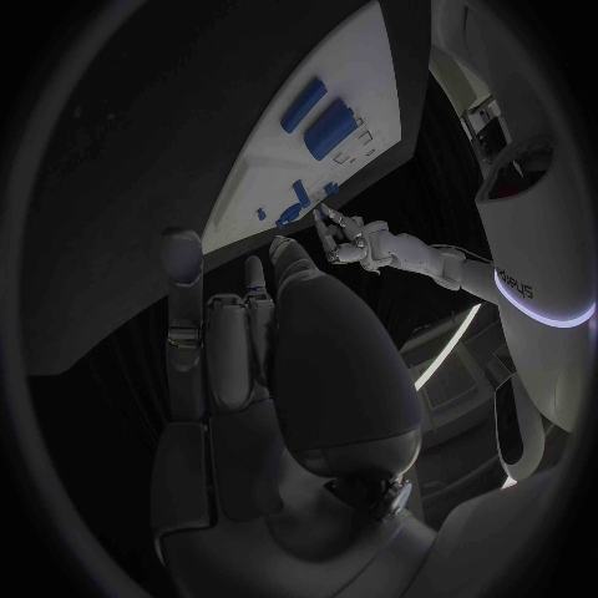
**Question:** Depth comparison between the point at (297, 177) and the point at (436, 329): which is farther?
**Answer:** the point at (436, 329)

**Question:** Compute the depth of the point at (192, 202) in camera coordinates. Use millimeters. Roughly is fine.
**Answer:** 164 mm

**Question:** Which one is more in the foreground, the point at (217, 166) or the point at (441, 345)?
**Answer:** the point at (217, 166)

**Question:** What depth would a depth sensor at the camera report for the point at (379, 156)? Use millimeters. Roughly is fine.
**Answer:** 364 mm

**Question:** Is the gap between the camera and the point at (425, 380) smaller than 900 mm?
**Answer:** no

